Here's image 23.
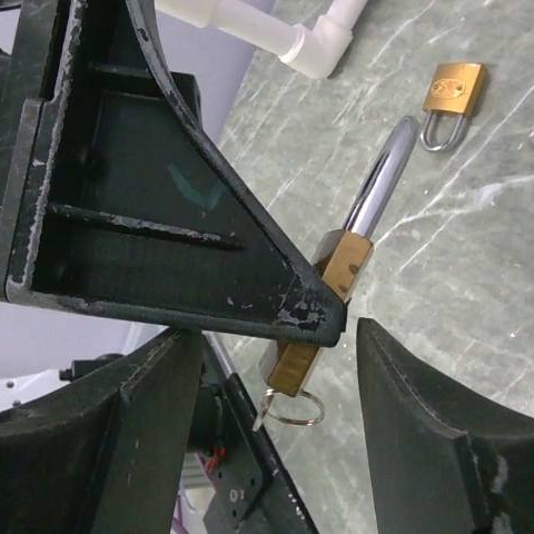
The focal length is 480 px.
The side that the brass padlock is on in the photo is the right.
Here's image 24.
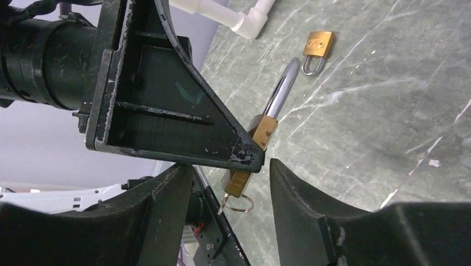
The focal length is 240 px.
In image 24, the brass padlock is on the right.
